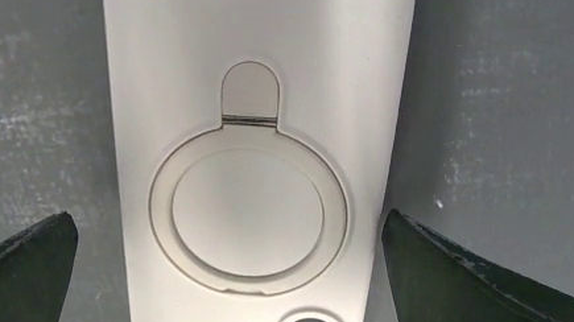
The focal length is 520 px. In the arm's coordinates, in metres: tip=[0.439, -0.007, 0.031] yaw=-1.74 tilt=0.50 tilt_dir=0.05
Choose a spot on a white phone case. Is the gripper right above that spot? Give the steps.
White phone case: at (259, 44)
Spot straight below the gripper: (231, 218)
Offset right in the picture ≈ 0.007 m
Offset up in the picture ≈ 0.052 m
Picture right, in the arm's axes = (cos(yaw), sin(yaw)) = (cos(-1.74), sin(-1.74)) = (-0.168, -0.986)
Picture up, in the arm's axes = (-sin(yaw), cos(yaw)) = (0.986, -0.168)
Move = offset right * picture right + offset up * picture up = 0.007 * (-0.168, -0.986) + 0.052 * (0.986, -0.168) = (0.050, -0.016) m
Goal = tip + move = (0.439, -0.007) + (0.050, -0.016) = (0.489, -0.023) m
Distance to move = sqrt(0.050^2 + (-0.016)^2) = 0.052 m
Lined up (within 0.02 m)? 0.052 >= 0.02, so no
